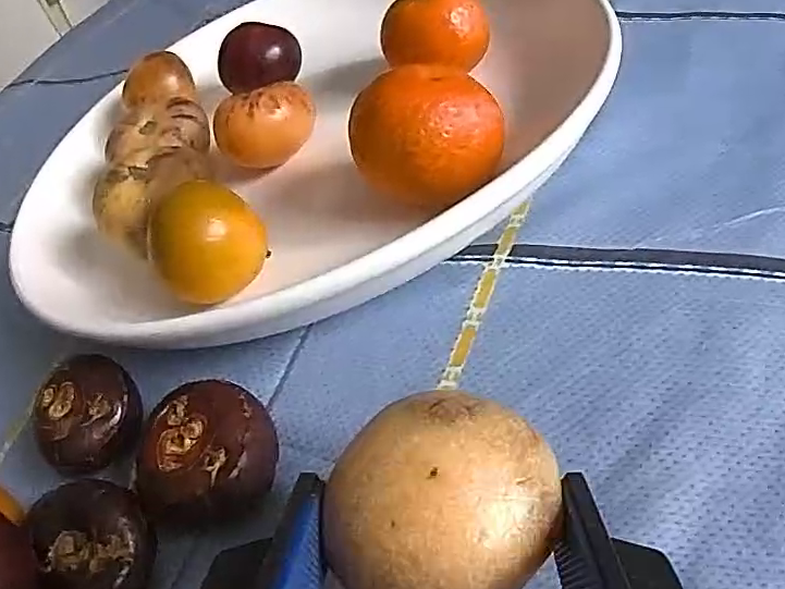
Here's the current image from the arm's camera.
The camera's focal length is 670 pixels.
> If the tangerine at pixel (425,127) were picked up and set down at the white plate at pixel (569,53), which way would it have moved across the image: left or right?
Right
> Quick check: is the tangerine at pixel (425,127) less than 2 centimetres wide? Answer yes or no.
No
